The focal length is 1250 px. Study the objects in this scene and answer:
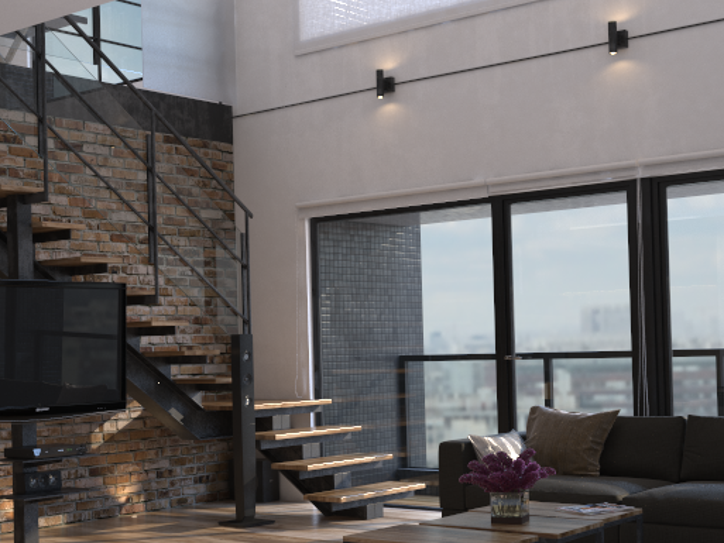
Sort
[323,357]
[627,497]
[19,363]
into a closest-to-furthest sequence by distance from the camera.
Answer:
[627,497] < [19,363] < [323,357]

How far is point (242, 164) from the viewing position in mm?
9407

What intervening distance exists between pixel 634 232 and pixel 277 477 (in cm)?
323

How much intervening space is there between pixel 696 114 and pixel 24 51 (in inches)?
148

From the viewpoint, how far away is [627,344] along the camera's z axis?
24.6ft

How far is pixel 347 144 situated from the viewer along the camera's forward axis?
8.78 m

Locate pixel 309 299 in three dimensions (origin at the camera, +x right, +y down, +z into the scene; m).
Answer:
(-0.38, 0.20, 8.97)

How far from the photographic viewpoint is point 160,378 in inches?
320

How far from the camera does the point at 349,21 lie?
28.8ft

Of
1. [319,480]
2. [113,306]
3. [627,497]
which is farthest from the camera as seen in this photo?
[319,480]

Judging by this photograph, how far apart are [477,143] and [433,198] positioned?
470 millimetres

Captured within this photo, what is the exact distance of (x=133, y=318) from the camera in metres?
8.58

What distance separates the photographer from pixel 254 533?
7.42m

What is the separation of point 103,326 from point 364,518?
2098 mm

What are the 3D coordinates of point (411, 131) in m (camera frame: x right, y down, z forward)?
(0.33, -0.93, 8.43)

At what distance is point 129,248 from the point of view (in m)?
8.59

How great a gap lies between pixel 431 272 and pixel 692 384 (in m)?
1.95

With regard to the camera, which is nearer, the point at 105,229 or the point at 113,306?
the point at 113,306

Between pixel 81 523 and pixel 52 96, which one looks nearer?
pixel 52 96

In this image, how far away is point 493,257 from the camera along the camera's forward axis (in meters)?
8.06

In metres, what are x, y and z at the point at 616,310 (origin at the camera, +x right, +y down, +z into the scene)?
(1.52, 0.24, 7.55)

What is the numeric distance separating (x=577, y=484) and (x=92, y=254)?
3716 millimetres

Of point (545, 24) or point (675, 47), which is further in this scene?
point (545, 24)
